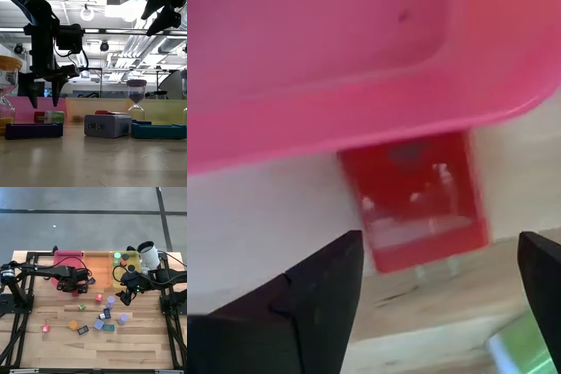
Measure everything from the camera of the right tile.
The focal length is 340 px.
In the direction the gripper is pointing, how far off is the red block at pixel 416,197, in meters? 0.011 meters.
